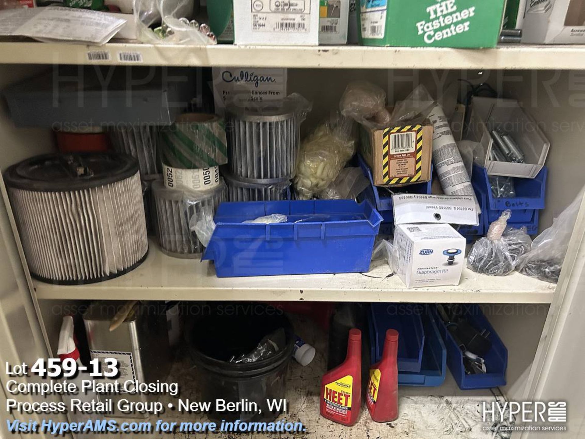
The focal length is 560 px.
<question>Identify whichever of the red plastic bottle near (344, 386) and the cylindrical air filter near (79, 216) lies farther from the camera. Format: JSON</question>
<answer>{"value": "red plastic bottle"}</answer>
<question>So how far away from us is the blue plastic bin near (293, 238) in this picture? In inches, please. Format: JSON</question>
<answer>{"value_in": 36.9}</answer>
<question>i need the depth for pixel (176, 200)
In inches, please. Format: JSON</question>
<answer>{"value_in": 38.2}</answer>
<question>How far away does the black plastic bucket sit from the point where this was shot? In inches, please. Format: JSON</question>
<answer>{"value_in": 40.8}</answer>
<question>Which one's nearer, pixel (0, 340) or pixel (202, 183)? Format: JSON</question>
<answer>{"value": "pixel (0, 340)"}</answer>
<question>please estimate depth for the plastic bag of hardware near (324, 155)
In inches, please. Format: JSON</question>
<answer>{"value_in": 42.2}</answer>
<question>Compute the depth of pixel (182, 239) in camera coordinates. In inches, please. Format: JSON</question>
<answer>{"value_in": 39.5}</answer>
